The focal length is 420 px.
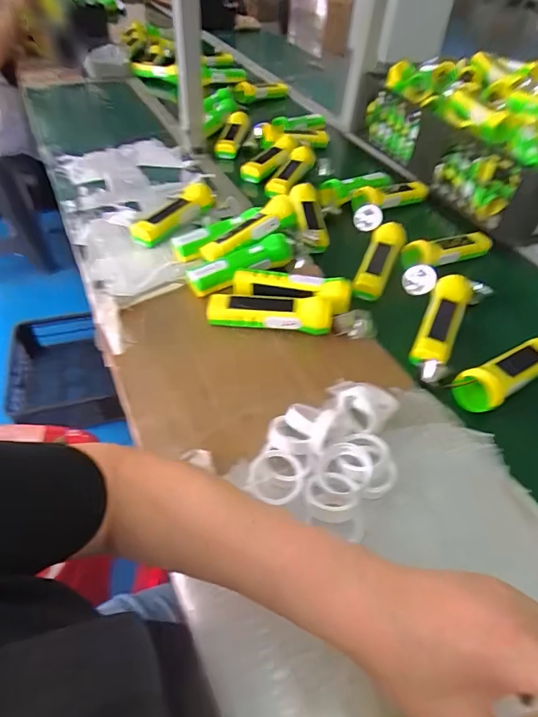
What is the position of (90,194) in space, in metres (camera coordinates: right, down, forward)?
(-0.303, -0.278, 0.716)

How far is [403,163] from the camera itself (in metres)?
0.837

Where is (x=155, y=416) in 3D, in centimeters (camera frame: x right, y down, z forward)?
(-13.2, 6.8, 49.2)

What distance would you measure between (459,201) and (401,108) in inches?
8.38

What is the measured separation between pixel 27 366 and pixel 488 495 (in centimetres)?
128.1

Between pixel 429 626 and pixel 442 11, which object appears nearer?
pixel 429 626

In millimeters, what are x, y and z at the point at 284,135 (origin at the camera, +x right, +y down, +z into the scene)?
(32, -457, 864)

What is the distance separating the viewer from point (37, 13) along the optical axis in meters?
0.753

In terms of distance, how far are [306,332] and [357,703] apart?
15.08 inches

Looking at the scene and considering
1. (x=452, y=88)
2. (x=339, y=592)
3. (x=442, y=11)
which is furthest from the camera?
(x=442, y=11)

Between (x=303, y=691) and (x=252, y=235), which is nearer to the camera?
(x=303, y=691)

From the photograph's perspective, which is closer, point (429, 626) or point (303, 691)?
point (429, 626)

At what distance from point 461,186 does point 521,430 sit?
0.454 m

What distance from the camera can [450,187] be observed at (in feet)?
2.452

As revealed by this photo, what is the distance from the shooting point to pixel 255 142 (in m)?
0.840

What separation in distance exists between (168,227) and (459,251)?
1.479 ft

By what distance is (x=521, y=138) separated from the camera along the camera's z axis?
661mm

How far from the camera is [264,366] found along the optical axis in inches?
20.83

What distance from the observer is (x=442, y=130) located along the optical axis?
2.403ft

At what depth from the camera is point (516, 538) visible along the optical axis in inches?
15.39

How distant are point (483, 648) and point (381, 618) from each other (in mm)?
46

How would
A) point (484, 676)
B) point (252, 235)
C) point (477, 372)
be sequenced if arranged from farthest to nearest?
point (252, 235)
point (477, 372)
point (484, 676)

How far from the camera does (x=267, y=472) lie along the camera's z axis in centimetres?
42.3
